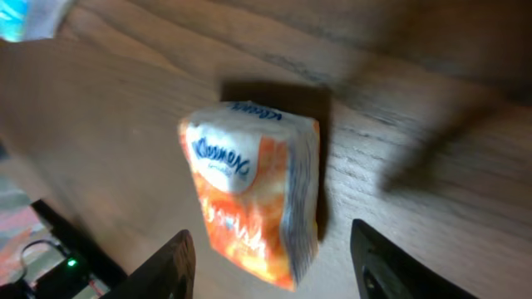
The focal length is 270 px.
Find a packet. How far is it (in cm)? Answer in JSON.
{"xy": [250, 144], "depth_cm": 8.7}
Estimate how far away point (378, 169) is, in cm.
9.9
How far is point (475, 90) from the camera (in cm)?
7.2
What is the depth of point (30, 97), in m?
0.283
